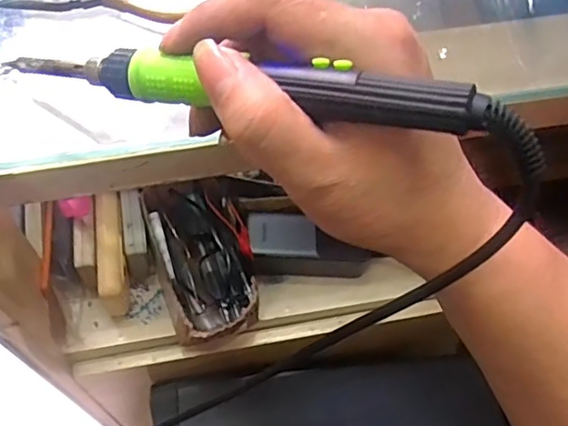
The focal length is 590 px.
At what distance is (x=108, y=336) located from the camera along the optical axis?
592 mm

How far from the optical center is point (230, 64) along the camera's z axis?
20.5cm

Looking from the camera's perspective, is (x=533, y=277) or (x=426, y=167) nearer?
(x=426, y=167)

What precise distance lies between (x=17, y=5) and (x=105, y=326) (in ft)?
1.203

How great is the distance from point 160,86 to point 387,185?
0.317 feet

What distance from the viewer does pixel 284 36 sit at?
8.38 inches

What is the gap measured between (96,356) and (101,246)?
4.70 inches

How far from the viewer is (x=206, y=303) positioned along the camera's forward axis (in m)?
0.566

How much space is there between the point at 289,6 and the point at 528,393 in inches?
8.16

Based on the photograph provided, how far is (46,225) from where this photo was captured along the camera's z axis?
58.3 cm

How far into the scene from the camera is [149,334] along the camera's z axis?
1.964ft

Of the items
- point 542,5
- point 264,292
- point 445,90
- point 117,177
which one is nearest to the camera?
point 445,90

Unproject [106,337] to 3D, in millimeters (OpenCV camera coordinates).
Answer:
(-182, 128, 591)

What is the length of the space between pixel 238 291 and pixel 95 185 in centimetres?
28.8

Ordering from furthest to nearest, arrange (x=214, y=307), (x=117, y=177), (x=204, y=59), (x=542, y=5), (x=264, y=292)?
(x=264, y=292) → (x=214, y=307) → (x=542, y=5) → (x=117, y=177) → (x=204, y=59)

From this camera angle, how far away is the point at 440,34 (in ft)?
1.111

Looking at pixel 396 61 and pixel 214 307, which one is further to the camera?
pixel 214 307

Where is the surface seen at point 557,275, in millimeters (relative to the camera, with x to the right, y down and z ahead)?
(117, 27, 255)

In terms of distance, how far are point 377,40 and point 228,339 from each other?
0.486 m

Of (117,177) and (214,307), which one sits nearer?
(117,177)

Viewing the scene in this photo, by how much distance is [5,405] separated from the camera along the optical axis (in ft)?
3.379

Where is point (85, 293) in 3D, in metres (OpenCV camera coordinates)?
(-0.208, 0.084, 0.601)

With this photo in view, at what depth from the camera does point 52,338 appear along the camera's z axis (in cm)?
54.6
